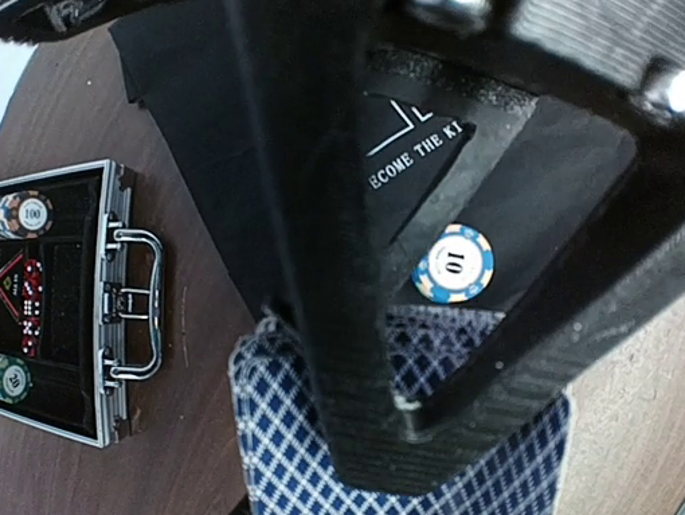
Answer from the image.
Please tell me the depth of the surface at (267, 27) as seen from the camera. The surface at (267, 27) sits about 3.0 centimetres away.
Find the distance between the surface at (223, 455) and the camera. About 28.2 centimetres.
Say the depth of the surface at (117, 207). 30.3 centimetres, roughly.
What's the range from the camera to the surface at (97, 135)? Depth: 34.3 centimetres.
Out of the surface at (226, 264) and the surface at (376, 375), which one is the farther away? The surface at (226, 264), I'd say.
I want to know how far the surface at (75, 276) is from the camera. About 32.4 centimetres.
